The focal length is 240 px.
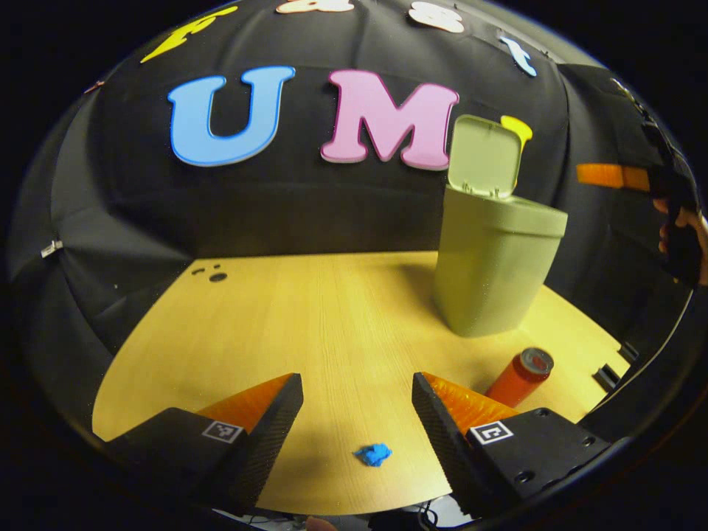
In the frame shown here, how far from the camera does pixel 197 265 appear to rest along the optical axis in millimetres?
622

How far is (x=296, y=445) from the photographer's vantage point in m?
0.19

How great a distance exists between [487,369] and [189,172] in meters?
0.81

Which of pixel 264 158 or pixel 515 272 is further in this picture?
pixel 264 158

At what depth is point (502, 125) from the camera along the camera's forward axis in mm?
501

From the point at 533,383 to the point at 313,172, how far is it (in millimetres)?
626

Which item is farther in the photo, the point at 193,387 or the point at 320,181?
the point at 320,181

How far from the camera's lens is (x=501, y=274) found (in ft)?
1.07

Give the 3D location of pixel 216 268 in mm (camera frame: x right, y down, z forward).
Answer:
(-406, 6, 615)

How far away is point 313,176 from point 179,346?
0.52 metres

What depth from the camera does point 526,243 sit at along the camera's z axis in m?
0.30

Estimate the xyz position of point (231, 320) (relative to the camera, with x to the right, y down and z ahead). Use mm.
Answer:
(-240, 121, 409)

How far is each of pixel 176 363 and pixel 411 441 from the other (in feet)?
1.26

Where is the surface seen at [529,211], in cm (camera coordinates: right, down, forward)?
(26.1, -9.4, 27.2)

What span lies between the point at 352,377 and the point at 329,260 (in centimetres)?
42.6

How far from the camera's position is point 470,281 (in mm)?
366

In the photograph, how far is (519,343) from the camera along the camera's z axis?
0.36 meters

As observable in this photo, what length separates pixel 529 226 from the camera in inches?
11.11

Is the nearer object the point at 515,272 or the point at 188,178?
the point at 515,272

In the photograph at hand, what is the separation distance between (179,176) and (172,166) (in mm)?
44

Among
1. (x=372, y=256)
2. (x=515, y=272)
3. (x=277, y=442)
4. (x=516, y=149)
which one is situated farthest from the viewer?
(x=372, y=256)

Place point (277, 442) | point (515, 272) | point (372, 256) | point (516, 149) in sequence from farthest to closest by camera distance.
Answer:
1. point (372, 256)
2. point (516, 149)
3. point (515, 272)
4. point (277, 442)

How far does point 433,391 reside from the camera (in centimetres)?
11.0
